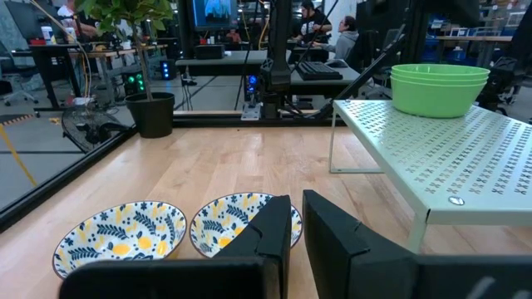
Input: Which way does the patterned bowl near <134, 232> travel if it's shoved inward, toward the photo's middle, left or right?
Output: Right.
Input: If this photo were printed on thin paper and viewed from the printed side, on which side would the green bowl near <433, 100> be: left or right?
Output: Right.
